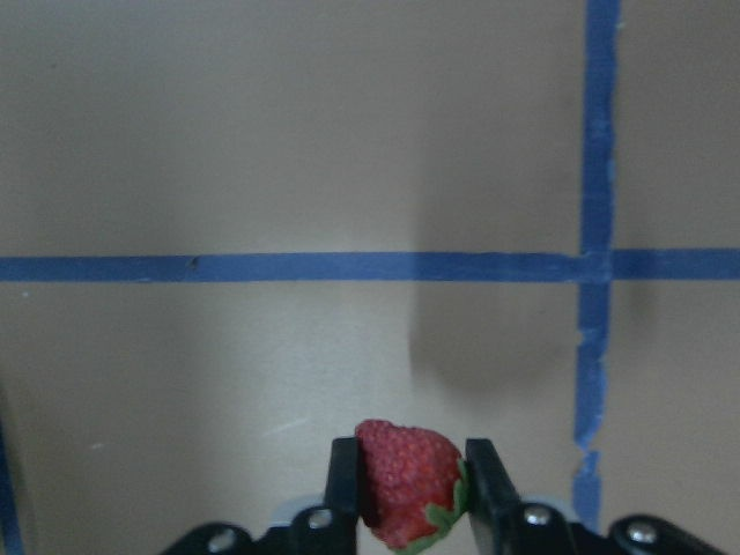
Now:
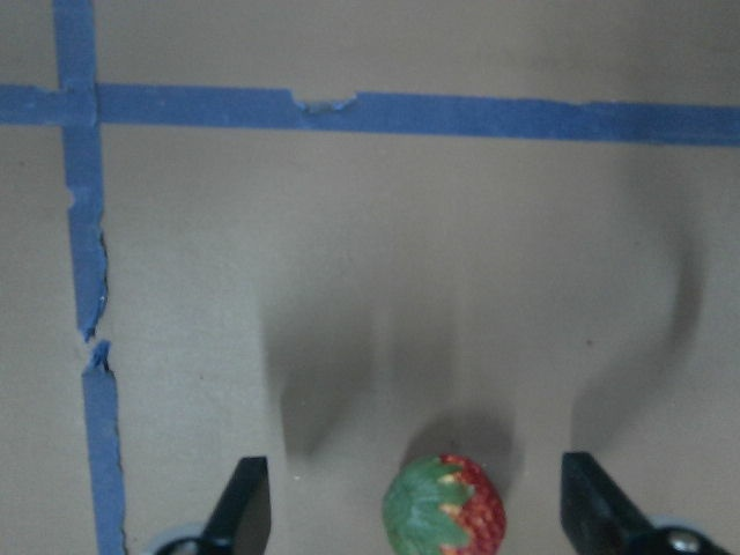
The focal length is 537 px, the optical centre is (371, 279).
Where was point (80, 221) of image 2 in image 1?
[586, 356]
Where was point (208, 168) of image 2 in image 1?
[704, 312]
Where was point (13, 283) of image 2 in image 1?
[522, 404]
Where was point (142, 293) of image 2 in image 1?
[633, 412]
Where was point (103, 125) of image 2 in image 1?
[614, 281]
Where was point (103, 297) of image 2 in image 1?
[600, 416]
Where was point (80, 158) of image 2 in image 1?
[592, 307]
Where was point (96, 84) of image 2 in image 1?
[612, 250]
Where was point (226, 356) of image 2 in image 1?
[703, 465]
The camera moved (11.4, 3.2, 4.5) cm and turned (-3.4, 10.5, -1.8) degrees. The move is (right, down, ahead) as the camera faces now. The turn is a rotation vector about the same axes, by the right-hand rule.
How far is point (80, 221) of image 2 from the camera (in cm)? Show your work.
Same point in image 1: (586, 356)
Lens distortion: small
Corrected for the turn = (586, 356) rotated by (3.4, -10.5, 1.8) degrees = (476, 325)
Parallax in x = 476 - 80 = 396 px
Pixels from centre = 476 - 371 = 105 px
Depth = (focal length * move right - pixels from centre * move ahead) / parallax = (537 * 11.4 - 105 * 4.5) / 396 = (6121.8 - 472.5) / 396 = 5649.3 / 396 = 14.3 cm
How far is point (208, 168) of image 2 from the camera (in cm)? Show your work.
Same point in image 1: (704, 312)
Lens distortion: small
Corrected for the turn = (704, 312) rotated by (3.4, -10.5, 1.8) degrees = (579, 287)
Parallax in x = 579 - 208 = 371 px
Pixels from centre = 579 - 371 = 208 px
Depth = (focal length * move right - pixels from centre * move ahead) / parallax = (537 * 11.4 - 208 * 4.5) / 371 = (6121.8 - 936) / 371 = 5185.8 / 371 = 14.0 cm
